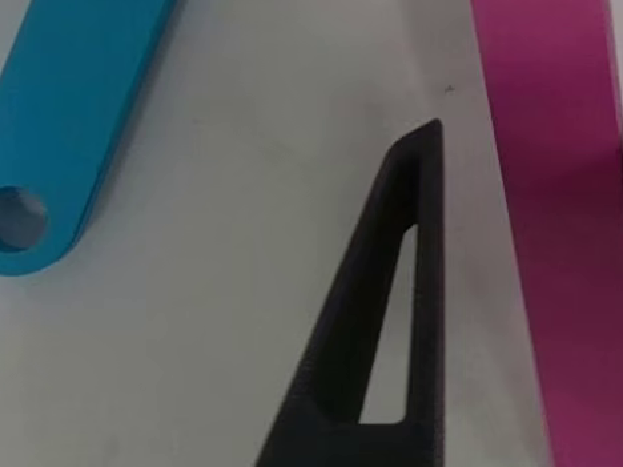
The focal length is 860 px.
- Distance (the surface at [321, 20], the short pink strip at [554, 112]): 5.0 cm
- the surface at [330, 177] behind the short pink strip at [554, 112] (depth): 3.5 cm
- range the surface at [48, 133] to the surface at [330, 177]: 4.3 cm
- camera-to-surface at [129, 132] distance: 14.5 cm
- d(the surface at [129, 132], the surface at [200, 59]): 1.6 cm
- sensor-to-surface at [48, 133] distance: 13.6 cm
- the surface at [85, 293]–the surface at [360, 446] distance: 7.8 cm
